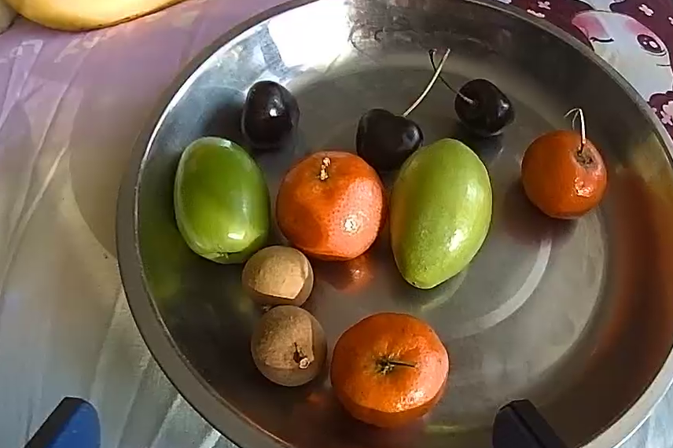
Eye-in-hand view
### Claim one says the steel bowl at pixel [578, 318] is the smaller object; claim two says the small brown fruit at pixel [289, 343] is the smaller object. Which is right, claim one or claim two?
claim two

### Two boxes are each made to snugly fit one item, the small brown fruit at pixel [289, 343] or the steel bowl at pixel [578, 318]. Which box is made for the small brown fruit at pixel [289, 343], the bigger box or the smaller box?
the smaller box

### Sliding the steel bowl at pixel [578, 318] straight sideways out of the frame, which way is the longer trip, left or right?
left

